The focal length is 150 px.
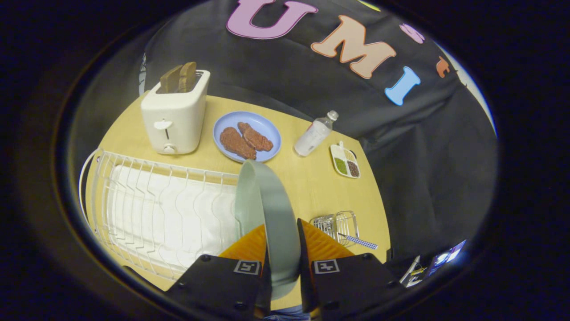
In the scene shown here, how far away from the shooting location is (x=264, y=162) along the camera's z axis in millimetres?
398

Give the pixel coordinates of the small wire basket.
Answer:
(334, 224)

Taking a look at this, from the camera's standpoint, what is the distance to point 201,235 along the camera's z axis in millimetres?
220

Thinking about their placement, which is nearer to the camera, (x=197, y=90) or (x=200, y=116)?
(x=197, y=90)

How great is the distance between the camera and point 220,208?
27.1 centimetres

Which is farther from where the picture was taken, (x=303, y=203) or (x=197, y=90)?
(x=303, y=203)

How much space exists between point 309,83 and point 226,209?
60.4cm

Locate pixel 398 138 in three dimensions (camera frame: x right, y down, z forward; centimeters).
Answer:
(75.0, -21.4, 77.2)

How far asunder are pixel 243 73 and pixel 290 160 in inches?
18.07

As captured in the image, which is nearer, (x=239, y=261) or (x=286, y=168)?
(x=239, y=261)

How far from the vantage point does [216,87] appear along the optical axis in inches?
20.06

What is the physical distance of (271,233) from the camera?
8.4 cm

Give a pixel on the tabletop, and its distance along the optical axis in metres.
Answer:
(321, 187), 0.443 metres

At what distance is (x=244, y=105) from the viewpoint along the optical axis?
49.1 cm

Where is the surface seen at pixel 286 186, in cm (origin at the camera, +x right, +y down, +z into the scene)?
(-0.6, 6.2, 39.0)

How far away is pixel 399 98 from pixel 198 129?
0.89 m

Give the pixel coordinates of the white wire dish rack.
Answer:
(151,209)

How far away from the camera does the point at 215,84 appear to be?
0.49 meters

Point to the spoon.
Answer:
[358,241]

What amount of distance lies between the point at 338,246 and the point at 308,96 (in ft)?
2.16

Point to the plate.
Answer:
(266, 209)

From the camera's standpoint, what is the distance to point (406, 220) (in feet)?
1.62
